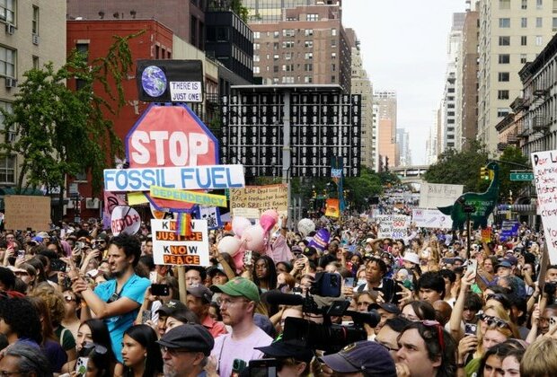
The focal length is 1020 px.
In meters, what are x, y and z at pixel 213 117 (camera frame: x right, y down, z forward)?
(-4.90, -5.38, 76.75)

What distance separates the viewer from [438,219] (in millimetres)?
29188

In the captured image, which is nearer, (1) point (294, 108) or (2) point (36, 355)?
(2) point (36, 355)

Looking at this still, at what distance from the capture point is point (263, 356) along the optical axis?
5.92 meters

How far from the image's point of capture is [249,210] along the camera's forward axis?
2186 centimetres

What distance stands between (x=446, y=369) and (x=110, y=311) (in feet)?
10.1

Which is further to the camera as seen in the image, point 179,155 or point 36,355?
point 179,155

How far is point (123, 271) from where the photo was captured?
28.1 feet

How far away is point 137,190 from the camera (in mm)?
11766

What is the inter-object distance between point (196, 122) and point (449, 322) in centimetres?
647

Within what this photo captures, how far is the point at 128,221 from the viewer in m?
15.4

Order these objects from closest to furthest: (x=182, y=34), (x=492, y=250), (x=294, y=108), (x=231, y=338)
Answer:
(x=231, y=338) → (x=492, y=250) → (x=294, y=108) → (x=182, y=34)

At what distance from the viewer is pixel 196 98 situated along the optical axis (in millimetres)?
15766

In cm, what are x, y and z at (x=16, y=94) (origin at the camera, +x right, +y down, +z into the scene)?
(-1027, -368, 3997)

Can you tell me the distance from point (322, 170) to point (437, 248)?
474 inches

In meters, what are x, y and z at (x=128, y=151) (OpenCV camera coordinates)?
(-1.97, -0.49, 13.37)

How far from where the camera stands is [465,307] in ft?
30.3

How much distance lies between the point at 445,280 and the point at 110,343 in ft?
15.1

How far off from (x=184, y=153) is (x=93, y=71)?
28.3 metres

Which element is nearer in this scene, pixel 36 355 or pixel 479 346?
pixel 36 355

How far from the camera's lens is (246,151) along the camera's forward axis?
34562 millimetres

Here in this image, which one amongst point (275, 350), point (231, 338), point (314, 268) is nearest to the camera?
point (275, 350)

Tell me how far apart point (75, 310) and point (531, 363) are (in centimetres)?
477
